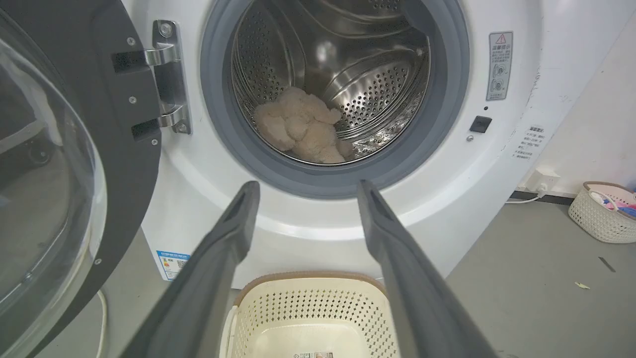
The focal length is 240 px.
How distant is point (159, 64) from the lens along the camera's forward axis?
0.270m

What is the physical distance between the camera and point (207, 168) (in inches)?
15.10

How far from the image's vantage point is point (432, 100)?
1.085 ft

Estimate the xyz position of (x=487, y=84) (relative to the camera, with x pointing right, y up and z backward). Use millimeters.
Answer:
(218, 110, -294)

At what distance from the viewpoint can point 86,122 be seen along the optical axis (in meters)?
0.218

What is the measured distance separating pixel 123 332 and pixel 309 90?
0.677m

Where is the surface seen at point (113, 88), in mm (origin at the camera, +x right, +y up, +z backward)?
(-195, 82, -231)

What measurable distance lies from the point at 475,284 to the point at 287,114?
705 millimetres

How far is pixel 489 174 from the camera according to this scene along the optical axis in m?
0.343

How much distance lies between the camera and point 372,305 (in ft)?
1.580

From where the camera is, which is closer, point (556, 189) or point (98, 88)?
point (98, 88)

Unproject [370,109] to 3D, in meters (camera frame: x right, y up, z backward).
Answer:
(0.156, 0.173, -0.659)

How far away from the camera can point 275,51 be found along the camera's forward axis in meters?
0.578

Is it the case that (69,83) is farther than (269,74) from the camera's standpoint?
No

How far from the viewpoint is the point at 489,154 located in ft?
1.112

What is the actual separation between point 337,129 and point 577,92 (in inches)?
18.26

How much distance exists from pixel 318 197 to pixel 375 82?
395mm

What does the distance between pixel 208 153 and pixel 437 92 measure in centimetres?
33.7

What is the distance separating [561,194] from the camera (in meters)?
1.022

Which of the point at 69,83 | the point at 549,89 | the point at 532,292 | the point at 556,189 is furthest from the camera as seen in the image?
the point at 556,189

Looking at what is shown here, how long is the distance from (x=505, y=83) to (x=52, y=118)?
464 millimetres

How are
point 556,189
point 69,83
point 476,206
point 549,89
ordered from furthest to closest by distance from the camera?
point 556,189
point 476,206
point 549,89
point 69,83

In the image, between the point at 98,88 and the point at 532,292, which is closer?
the point at 98,88
